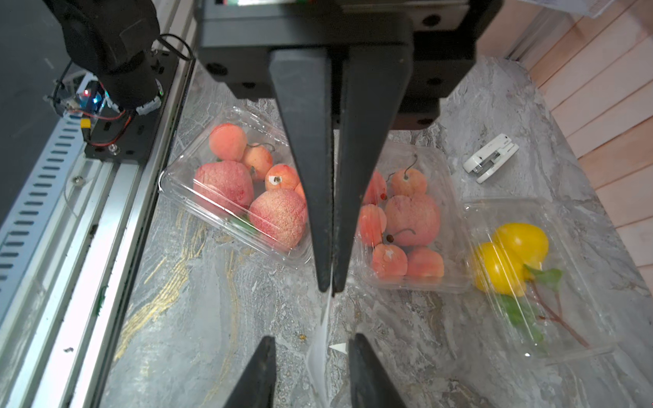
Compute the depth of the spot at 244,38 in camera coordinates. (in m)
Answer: about 0.08 m
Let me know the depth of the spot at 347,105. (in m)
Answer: about 0.09 m
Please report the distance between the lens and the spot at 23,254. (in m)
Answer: about 0.25 m
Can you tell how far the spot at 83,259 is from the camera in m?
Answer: about 0.27 m
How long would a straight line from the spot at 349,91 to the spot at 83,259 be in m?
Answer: about 0.34 m
